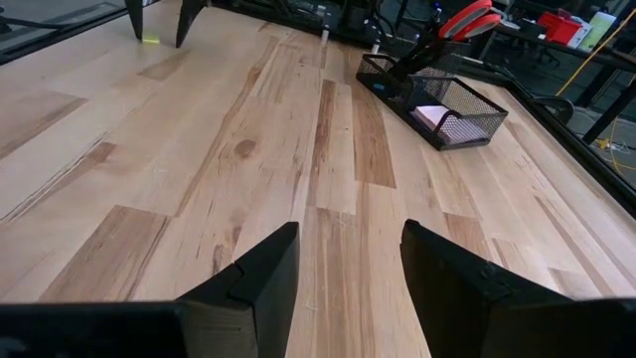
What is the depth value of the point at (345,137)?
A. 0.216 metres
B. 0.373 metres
B.
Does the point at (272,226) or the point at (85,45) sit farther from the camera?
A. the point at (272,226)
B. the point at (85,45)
B.
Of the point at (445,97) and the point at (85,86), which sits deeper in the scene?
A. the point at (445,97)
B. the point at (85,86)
A.
